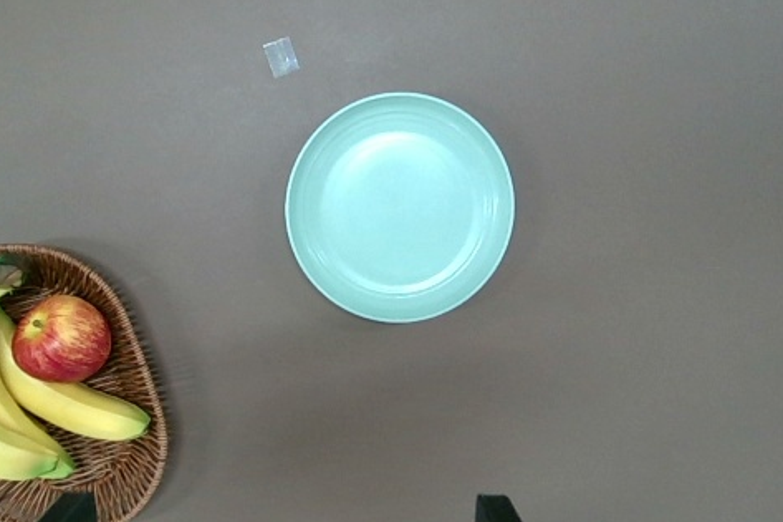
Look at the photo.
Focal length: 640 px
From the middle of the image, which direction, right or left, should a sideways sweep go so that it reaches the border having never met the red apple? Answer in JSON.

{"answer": "right"}

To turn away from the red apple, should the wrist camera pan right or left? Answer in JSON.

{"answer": "right"}

